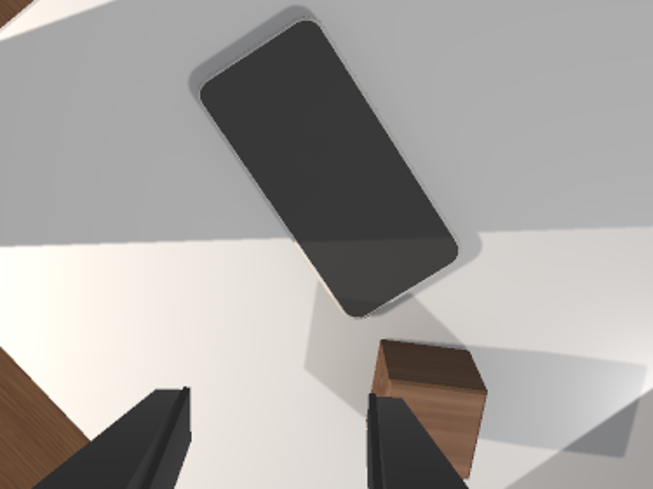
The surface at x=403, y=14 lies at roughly 409 mm from the camera.
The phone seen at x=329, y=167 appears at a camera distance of 424 mm.
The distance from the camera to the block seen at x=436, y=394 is 418 mm.
